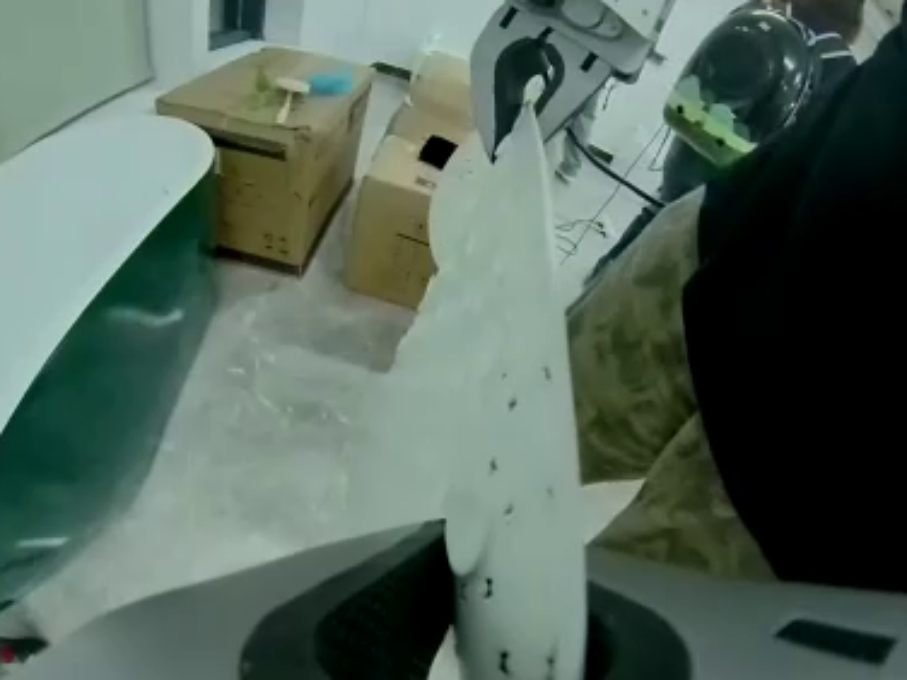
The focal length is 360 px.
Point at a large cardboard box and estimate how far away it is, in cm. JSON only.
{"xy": [387, 251], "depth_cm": 109.7}
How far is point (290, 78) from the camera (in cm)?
101.3
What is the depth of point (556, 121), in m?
0.227
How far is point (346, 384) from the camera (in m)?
1.038
